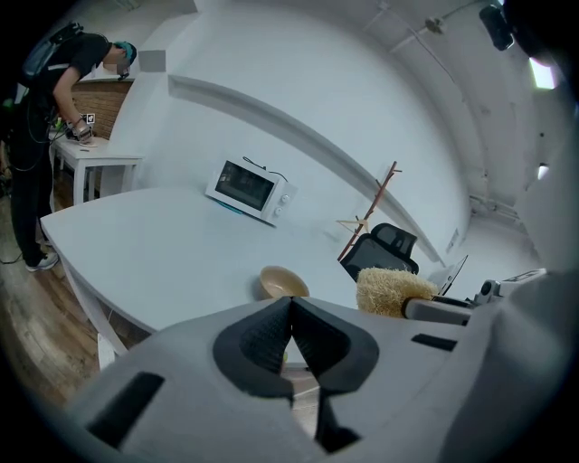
* **nearest to cam (the bowl located at 282,282|the spot at pixel 327,165):** the bowl located at 282,282
* **nearest to cam (the spot at pixel 320,140|the spot at pixel 412,186):** the spot at pixel 320,140
* **nearest to cam (the spot at pixel 255,206|the spot at pixel 378,232):** the spot at pixel 255,206
* **nearest to cam (the spot at pixel 258,108|the spot at pixel 175,322):** the spot at pixel 175,322
* **d(the spot at pixel 258,108, the bowl located at 282,282):** 1286 mm
